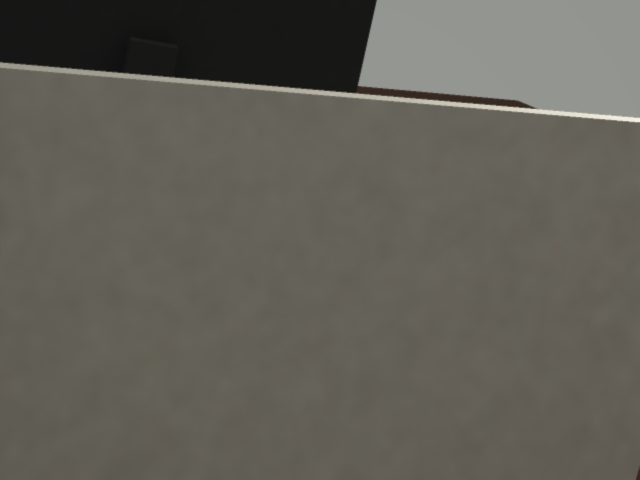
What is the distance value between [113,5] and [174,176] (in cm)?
43.1

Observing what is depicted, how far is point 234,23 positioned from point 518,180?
1.295 ft

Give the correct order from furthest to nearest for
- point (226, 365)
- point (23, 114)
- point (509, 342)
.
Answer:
1. point (509, 342)
2. point (226, 365)
3. point (23, 114)

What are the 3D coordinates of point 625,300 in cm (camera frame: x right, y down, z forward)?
(35.7, 7.1, 190.1)

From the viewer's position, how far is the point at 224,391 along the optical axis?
161.6 centimetres

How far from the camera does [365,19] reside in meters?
1.922

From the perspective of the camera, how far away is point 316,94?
1556 millimetres

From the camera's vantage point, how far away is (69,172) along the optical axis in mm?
1436

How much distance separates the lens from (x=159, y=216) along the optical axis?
1504mm

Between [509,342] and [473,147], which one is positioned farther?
[509,342]

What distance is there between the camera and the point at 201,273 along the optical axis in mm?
1552

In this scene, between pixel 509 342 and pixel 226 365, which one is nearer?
pixel 226 365

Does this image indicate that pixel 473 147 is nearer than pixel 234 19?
Yes

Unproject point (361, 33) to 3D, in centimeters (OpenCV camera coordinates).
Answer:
(4.9, -24.4, 192.7)

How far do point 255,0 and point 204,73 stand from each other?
104mm

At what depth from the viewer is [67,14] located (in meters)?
1.853

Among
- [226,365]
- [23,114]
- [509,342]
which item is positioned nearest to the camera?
[23,114]

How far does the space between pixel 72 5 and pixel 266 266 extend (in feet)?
1.486

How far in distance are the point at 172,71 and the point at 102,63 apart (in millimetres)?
83

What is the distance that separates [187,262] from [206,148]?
0.112 metres

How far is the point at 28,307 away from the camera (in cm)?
145.9

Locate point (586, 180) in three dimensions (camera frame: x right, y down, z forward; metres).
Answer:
(0.294, -0.066, 1.798)

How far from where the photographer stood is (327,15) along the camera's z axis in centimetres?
191.2
